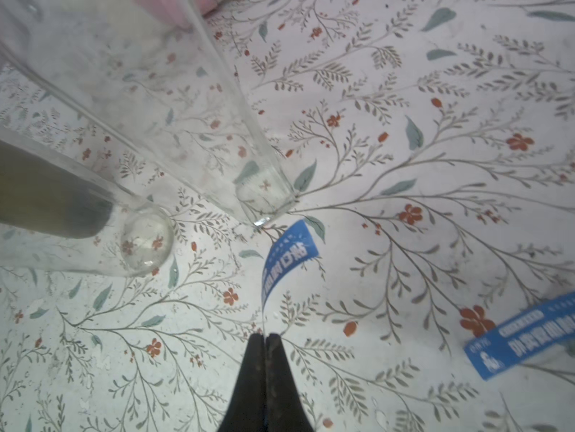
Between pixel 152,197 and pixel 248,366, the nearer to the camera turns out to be pixel 248,366.
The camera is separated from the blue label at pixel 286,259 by 21.4 cm.
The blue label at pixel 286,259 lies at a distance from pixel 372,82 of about 17.8 cm.
